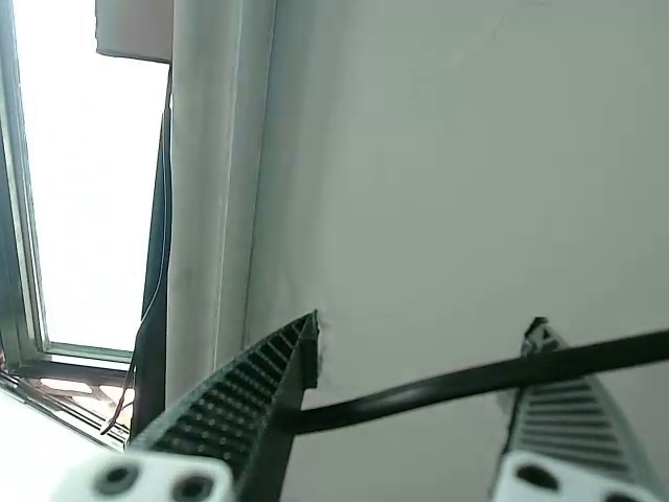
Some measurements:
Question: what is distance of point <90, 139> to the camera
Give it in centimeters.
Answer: About 61.7 cm from the camera.

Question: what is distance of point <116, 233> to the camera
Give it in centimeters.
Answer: About 67.1 cm from the camera.

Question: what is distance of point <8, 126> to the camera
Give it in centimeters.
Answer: About 61.2 cm from the camera.

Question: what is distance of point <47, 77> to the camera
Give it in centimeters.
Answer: About 59.2 cm from the camera.

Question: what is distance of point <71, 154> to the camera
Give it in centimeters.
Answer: About 63.0 cm from the camera.

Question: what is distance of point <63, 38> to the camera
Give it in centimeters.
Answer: About 56.9 cm from the camera.

